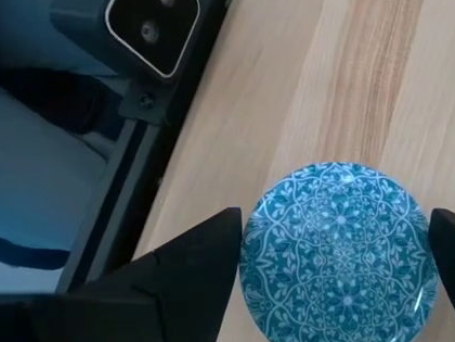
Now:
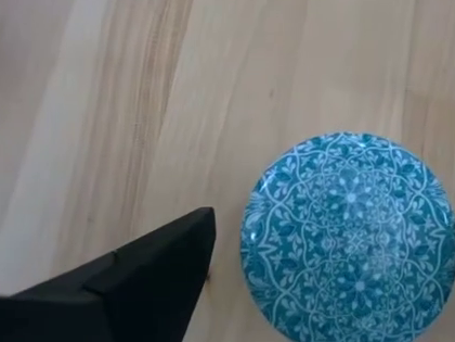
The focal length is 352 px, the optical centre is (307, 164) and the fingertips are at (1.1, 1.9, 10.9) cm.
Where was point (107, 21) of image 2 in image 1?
[339, 50]
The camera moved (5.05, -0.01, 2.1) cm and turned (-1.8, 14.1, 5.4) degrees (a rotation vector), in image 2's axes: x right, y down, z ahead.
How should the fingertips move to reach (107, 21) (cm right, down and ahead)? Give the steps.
Same point in image 1: (339, 50)
Lens distortion: small
Without the rotation = (339, 50) rotated by (1.8, -14.1, -5.4) degrees = (240, 38)
Shift in x = 240 − 107 = 133 px
Pixels from centre = 240 − 307 = -67 px
Depth = (focal length × move right − pixels from centre × move ahead) ÷ shift = (352 × 5.05 − (-67) × 2.1) ÷ 133 = (1777.6 − (-140.7)) ÷ 133 = 1918.3 ÷ 133 = 14.4 cm
Right of the camera = (x − centre x) × depth ÷ focal length = (107 − 307) × 14.4 ÷ 352 = -8.2 cm
Down from the camera = (y − centre y) × depth ÷ focal length = (21 − 164) × 14.4 ÷ 352 = -5.9 cm
From the fingertips = (right, down, depth) − fingertips = (-8.2, -5.9, 14.4) − (1.1, 1.9, 10.9) = (-9.3, -7.8, 3.5) cm
Between the fingers? no
